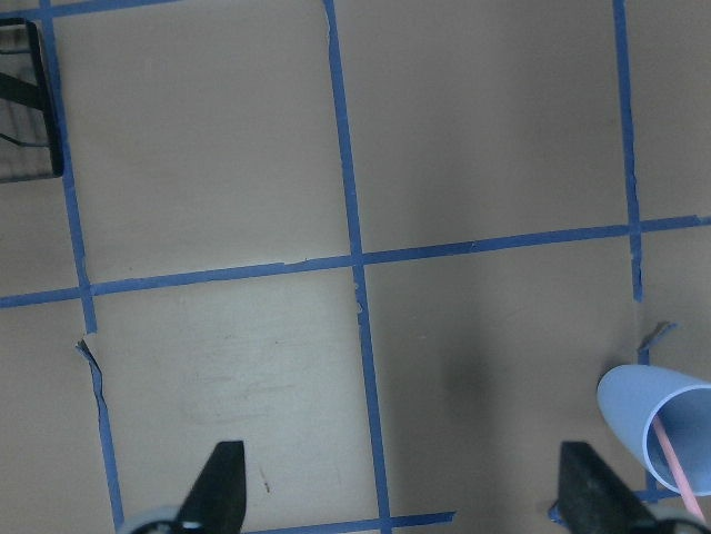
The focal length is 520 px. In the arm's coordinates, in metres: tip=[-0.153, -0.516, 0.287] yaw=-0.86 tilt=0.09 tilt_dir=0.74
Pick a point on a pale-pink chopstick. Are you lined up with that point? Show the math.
Pale-pink chopstick: pixel (680, 477)
Where the gripper would land: (376, 327)
Error right in the image ≈ 0.208 m
Error up in the image ≈ -0.096 m
Image right, in the arm's axes = (cos(yaw), sin(yaw)) = (cos(-0.86), sin(-0.86)) = (0.652, -0.758)
Image up, in the arm's axes = (-sin(yaw), cos(yaw)) = (0.758, 0.652)
Move = error right × image right + error up × image up = 0.208 × (0.652, -0.758) + (-0.096) × (0.758, 0.652) = (0.063, -0.220) m
Target = tip + move = (-0.153, -0.516) + (0.063, -0.220) = (-0.090, -0.736) m
Length of the move = √(0.063² + (-0.220)²) = 0.229 m
Lined up (within 0.02 m)? 0.229 ≥ 0.02, so no
